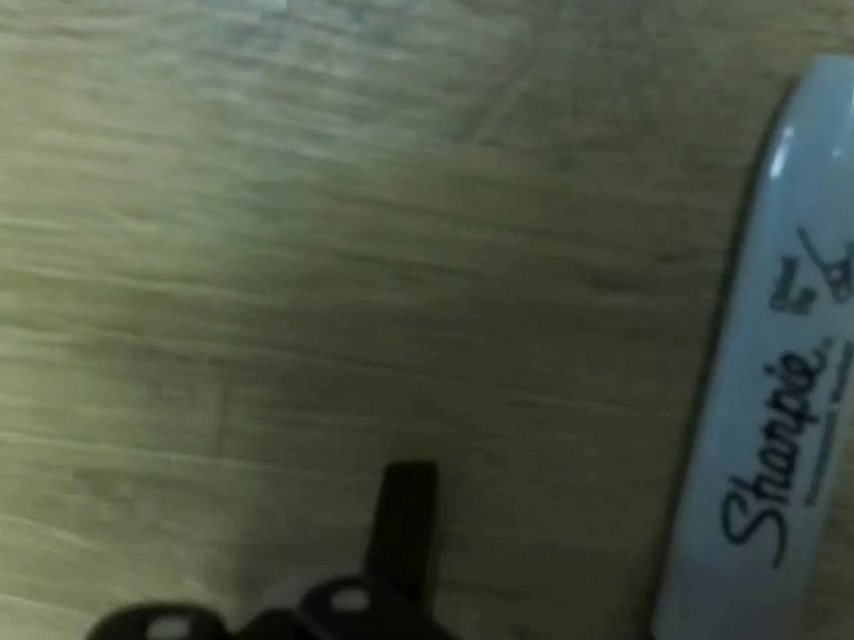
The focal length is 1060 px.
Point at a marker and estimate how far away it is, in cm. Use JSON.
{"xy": [776, 418], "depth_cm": 15.6}
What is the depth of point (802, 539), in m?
0.162
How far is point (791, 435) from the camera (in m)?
0.156
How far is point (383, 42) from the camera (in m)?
0.147
